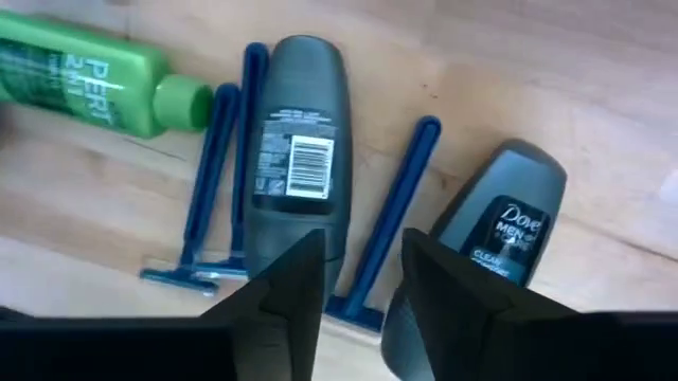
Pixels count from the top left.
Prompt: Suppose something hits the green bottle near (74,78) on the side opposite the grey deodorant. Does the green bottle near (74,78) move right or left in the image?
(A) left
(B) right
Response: (B)

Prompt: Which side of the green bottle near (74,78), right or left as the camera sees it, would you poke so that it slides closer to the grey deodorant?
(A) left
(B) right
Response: (A)

